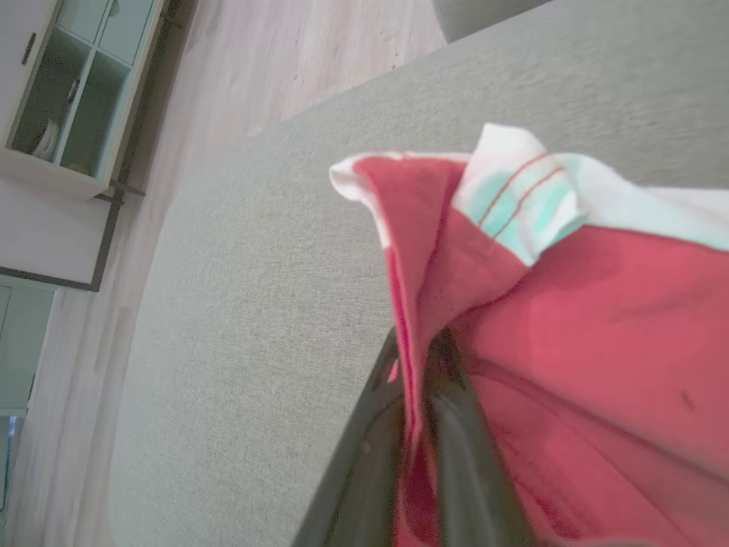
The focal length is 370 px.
Which object lies further away from the lens, the spot at x=167, y=426 or the spot at x=287, y=384?
Answer:
the spot at x=167, y=426
Check whether the spot at x=231, y=245 lies at a greater depth than the spot at x=318, y=325. Yes or no?
Answer:
yes
Please tell me the depth of the spot at x=211, y=139 as seen from the camera.
Answer:
1.574 m
Which is closer: the spot at x=353, y=258, the spot at x=678, y=53?
Answer:
the spot at x=678, y=53
